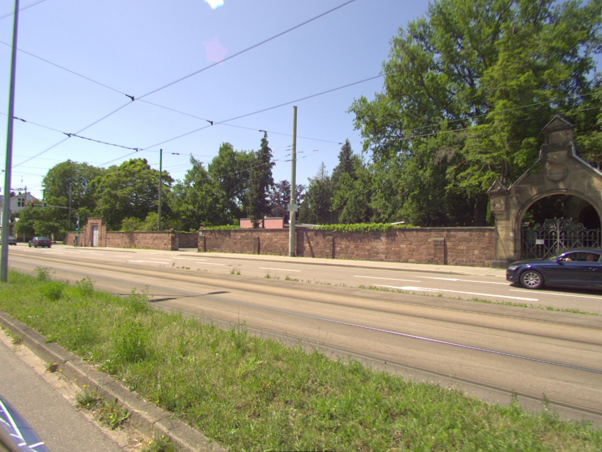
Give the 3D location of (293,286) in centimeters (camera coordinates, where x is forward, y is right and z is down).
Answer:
(1228, -24, 191)

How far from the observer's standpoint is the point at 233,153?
62.1m

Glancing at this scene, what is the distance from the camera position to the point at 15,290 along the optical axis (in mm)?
8750

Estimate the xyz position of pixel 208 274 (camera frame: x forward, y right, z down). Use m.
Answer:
(15.88, -3.90, 1.98)

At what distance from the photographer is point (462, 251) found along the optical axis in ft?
62.2

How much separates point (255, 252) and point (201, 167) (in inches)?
1466

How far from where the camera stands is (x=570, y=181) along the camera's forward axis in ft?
52.4

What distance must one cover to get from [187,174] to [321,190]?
28581 mm

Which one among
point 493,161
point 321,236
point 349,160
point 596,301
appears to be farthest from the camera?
point 349,160

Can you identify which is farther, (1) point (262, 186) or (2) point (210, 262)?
(1) point (262, 186)

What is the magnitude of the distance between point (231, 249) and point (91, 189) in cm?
4348

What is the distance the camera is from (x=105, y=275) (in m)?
14.9

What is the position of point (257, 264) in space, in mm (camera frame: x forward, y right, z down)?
(21619, -2491, 2152)

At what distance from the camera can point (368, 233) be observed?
74.3 ft

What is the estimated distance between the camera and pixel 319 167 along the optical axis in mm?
47578

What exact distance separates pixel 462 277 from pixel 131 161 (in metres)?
62.1

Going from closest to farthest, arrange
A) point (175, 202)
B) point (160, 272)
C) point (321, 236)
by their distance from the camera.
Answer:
point (160, 272) < point (321, 236) < point (175, 202)

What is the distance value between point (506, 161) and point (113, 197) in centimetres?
5370

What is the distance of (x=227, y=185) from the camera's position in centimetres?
5878

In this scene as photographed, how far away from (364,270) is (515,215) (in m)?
7.39

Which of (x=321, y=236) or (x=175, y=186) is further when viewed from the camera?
(x=175, y=186)

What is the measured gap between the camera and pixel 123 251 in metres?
37.8

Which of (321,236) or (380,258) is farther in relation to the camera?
(321,236)
